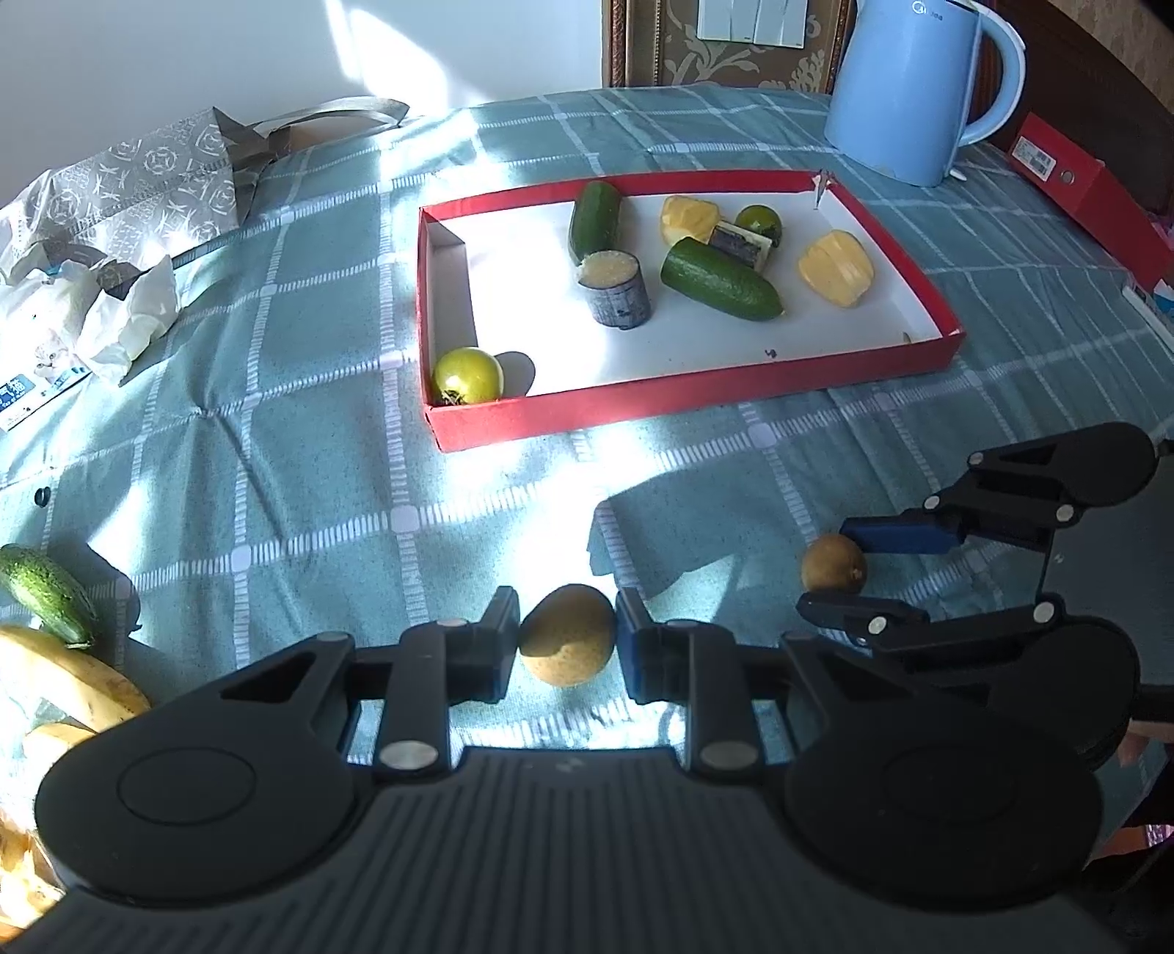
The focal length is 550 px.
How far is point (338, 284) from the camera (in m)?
0.340
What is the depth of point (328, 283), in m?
0.342
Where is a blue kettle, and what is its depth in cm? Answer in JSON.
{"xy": [899, 107], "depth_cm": 38.6}
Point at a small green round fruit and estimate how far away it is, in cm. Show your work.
Position in the image: (467, 376)
Edge pixels: (433, 376), (503, 376)
Span in pixels = 503 - 433 = 70 px
Actual span ~ 3.3 cm
Depth = focal length * actual span / span in pixels = 550 * 3.3 / 70 = 25.9 cm
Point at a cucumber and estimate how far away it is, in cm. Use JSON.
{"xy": [703, 273], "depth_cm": 29.1}
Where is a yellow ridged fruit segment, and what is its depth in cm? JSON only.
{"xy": [837, 269], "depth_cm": 30.0}
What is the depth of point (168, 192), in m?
0.340
